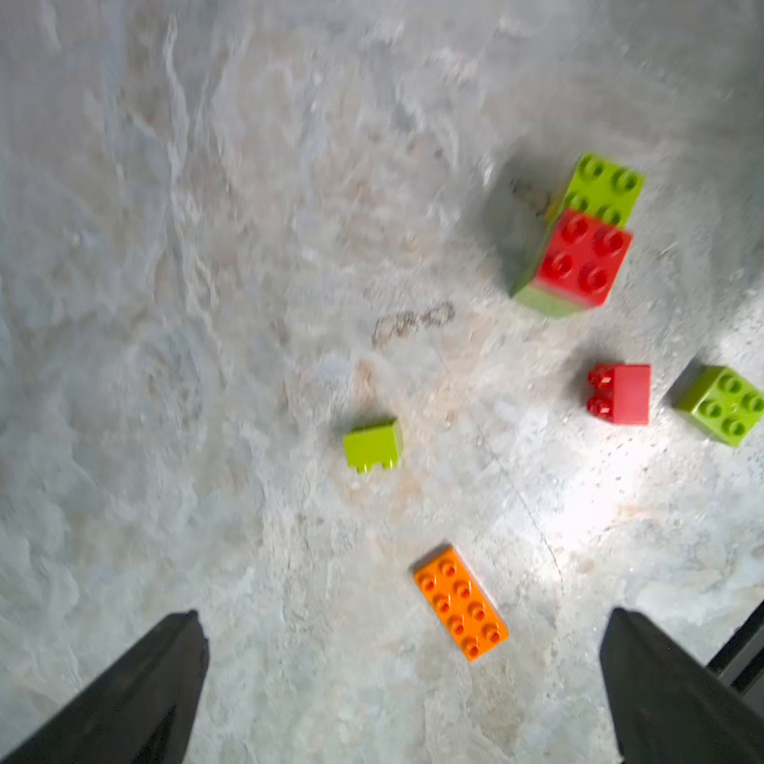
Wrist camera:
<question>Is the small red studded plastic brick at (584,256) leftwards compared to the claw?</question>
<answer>no</answer>
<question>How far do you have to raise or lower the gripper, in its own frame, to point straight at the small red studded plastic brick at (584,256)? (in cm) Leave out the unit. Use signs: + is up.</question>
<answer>+5.1</answer>
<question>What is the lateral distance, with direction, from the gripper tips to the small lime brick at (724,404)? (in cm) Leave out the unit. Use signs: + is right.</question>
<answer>+18.4</answer>
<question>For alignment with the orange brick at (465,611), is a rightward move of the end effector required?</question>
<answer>yes</answer>
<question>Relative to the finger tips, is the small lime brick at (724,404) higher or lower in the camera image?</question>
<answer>higher</answer>
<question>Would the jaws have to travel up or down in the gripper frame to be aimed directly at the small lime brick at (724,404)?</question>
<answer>down</answer>
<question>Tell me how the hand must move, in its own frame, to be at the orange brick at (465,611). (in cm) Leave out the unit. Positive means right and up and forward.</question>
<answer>(+4.2, -15.7, +12.4)</answer>
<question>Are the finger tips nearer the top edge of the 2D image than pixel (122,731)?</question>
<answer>yes</answer>
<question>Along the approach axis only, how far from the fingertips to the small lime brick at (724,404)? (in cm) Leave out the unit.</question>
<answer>15.1</answer>
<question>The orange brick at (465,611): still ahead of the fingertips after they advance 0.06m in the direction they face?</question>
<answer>yes</answer>
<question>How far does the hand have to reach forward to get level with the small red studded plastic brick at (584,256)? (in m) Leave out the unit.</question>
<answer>0.131</answer>
